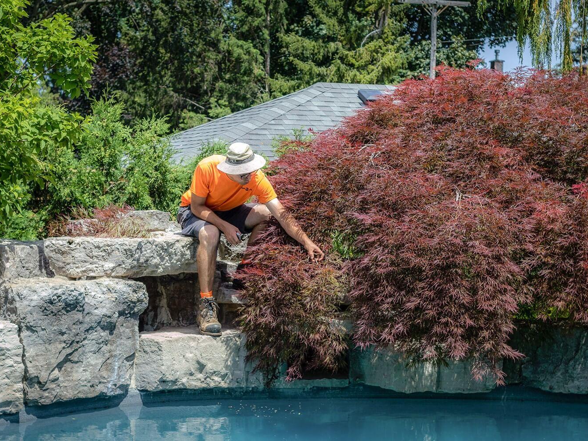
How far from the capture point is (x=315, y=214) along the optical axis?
5.37 m

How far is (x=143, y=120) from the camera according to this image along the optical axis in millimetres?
7687

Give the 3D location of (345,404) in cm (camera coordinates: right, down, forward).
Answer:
(41, 148, 544)

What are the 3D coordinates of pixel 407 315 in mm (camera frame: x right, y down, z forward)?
(812, 681, 4840)

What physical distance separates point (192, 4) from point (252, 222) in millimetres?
15427

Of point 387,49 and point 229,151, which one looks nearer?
point 229,151

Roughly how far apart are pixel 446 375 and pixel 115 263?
273cm

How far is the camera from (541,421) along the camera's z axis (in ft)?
16.8

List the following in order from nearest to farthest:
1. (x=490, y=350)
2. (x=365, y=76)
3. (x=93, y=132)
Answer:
(x=490, y=350)
(x=93, y=132)
(x=365, y=76)

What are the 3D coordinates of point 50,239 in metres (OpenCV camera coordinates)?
(-1.83, 0.14, 5.09)

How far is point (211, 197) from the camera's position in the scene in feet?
17.9

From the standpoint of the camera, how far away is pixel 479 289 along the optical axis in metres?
4.71

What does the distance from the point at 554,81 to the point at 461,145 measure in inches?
49.0

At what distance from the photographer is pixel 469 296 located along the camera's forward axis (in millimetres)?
4717

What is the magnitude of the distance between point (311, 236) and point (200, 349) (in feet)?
4.15

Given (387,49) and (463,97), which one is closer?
(463,97)

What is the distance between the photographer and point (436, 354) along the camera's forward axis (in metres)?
4.83

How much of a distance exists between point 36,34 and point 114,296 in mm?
2166

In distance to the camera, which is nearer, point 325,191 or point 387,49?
point 325,191

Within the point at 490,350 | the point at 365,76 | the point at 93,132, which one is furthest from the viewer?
the point at 365,76

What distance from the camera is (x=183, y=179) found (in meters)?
7.62

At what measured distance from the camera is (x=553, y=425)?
199 inches

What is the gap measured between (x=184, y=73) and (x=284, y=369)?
15589mm
